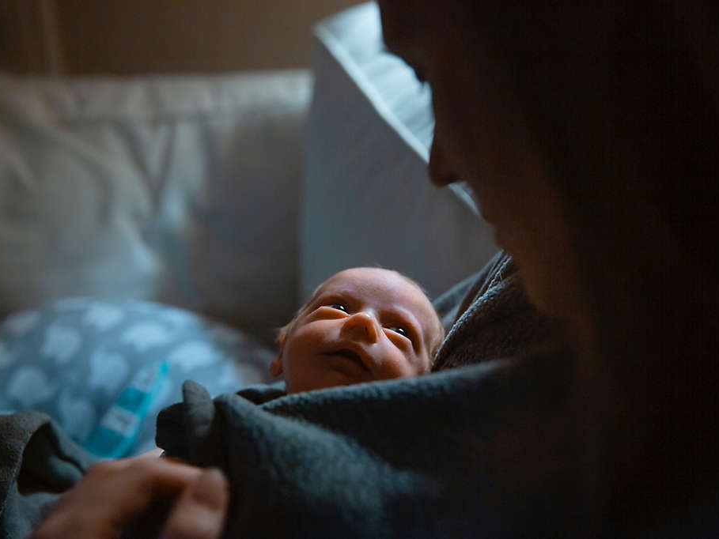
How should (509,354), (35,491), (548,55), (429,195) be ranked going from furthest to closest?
1. (429,195)
2. (35,491)
3. (509,354)
4. (548,55)

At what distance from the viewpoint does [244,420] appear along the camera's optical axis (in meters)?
0.38

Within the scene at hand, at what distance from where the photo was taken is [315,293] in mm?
665

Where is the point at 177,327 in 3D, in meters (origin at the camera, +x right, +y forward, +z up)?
(-0.27, 1.04, -0.09)

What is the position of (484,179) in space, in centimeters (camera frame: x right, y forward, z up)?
(7, 39, 5)

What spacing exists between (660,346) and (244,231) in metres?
0.93

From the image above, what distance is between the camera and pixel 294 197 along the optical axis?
1231mm

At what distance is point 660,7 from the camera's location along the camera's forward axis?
1.11 ft

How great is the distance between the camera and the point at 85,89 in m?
1.25

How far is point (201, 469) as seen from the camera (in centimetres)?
37

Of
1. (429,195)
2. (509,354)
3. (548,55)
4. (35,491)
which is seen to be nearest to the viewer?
(548,55)

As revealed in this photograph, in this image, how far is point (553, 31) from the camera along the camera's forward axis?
34cm

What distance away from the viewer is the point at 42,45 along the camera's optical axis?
165 centimetres

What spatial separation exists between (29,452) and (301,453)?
15.6 inches

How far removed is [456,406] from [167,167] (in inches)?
37.2

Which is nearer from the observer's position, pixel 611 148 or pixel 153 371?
pixel 611 148

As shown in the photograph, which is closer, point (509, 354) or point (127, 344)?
point (509, 354)

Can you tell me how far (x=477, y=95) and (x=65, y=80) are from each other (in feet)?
3.66

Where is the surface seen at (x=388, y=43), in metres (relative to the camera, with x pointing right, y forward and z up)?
(0.02, 0.46, 0.15)

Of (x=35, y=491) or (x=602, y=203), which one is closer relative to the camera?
(x=602, y=203)

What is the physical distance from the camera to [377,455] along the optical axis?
1.25ft

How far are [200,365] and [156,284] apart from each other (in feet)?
0.95

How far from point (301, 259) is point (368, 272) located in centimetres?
45
